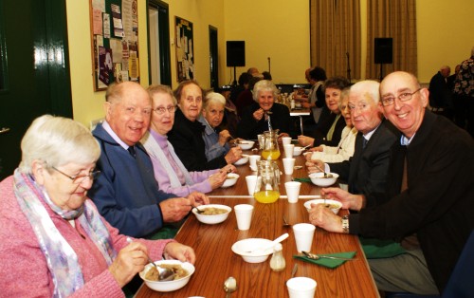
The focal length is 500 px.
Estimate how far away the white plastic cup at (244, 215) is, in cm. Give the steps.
Edges: (243, 203), (243, 231)
Real size ≈ 11.4 cm
Apparent size = 231 - 203 = 28 px
Distance = focal length · real size / apparent size = 500 · 11.4 / 28 = 203.6 cm
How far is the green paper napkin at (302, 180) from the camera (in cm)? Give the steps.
Edges: (293, 180), (310, 180)
Real size ≈ 10.6 cm
Apparent size = 310 - 293 = 17 px
Distance = focal length · real size / apparent size = 500 · 10.6 / 17 = 311.8 cm
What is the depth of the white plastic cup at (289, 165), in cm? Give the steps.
Edges: (288, 157), (288, 175)
Real size ≈ 11.4 cm
Apparent size = 175 - 157 = 18 px
Distance = focal length · real size / apparent size = 500 · 11.4 / 18 = 316.7 cm
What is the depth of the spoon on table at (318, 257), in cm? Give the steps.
Edges: (302, 255), (356, 255)
Real size ≈ 18.7 cm
Apparent size = 356 - 302 = 54 px
Distance = focal length · real size / apparent size = 500 · 18.7 / 54 = 173.1 cm
